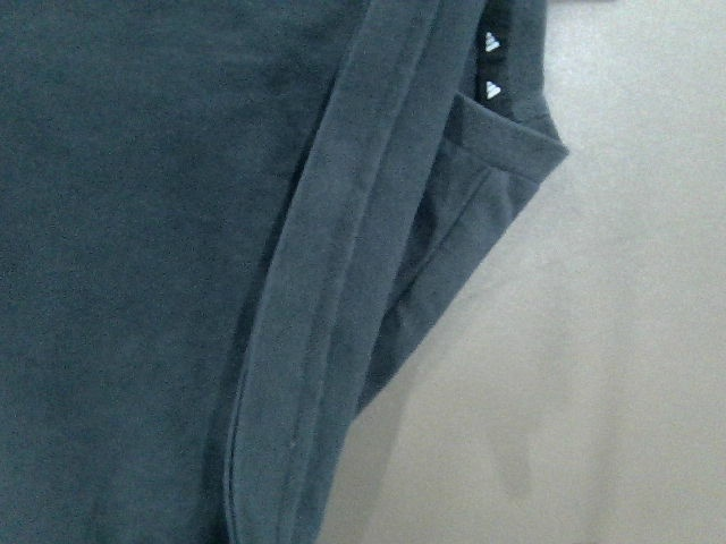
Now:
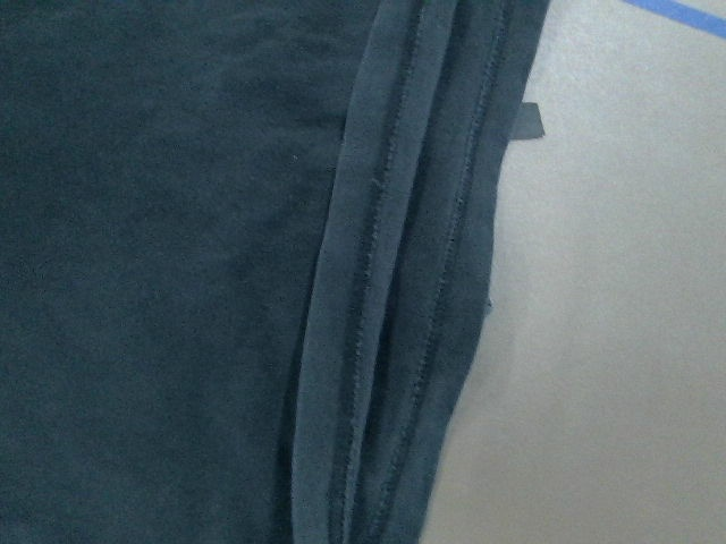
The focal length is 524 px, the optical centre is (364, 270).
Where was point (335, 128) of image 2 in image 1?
out of view
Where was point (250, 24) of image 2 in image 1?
out of view
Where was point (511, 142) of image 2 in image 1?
out of view
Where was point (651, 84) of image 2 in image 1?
out of view
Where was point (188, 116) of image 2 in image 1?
out of view
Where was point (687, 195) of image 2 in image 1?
out of view
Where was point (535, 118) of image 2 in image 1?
out of view
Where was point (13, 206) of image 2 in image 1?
out of view
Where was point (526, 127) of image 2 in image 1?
out of view
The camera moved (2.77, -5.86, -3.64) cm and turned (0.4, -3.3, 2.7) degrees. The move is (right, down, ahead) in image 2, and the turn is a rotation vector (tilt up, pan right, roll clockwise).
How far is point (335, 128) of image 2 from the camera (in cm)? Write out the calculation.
Match in image 1: out of view, so can't triangulate
Estimated depth ≈ 22.3 cm
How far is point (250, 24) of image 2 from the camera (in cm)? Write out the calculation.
Match in image 1: out of view, so can't triangulate
Estimated depth ≈ 22.6 cm
